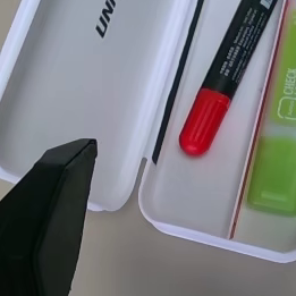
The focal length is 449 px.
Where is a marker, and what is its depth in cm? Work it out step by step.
Pixel: (235, 43)
Edges: (222, 45), (249, 58)
Apparent span = sqrt((249 - 222)**2 + (58 - 45)**2) = 30 px
Real span ~ 1.6 cm
Distance = focal length * real span / apparent span = 449 * 1.6 / 30 = 23.9 cm
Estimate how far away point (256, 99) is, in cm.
23.4
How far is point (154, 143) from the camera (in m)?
0.229
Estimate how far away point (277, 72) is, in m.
0.226
